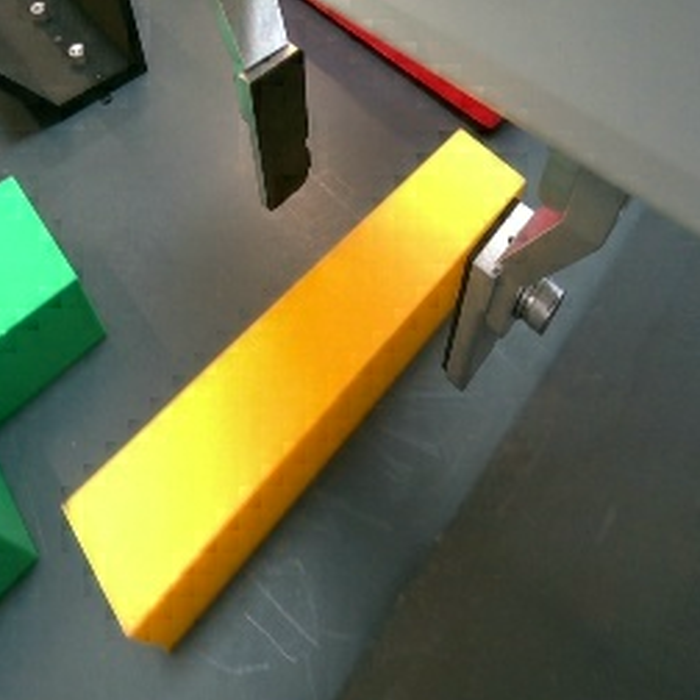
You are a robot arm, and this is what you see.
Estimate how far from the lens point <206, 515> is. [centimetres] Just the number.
12.7
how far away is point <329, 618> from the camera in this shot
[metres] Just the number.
0.150
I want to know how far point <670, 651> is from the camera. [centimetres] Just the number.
9.5
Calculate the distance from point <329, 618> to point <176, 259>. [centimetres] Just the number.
14.5
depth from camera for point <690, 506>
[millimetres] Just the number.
113
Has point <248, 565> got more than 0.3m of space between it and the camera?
no
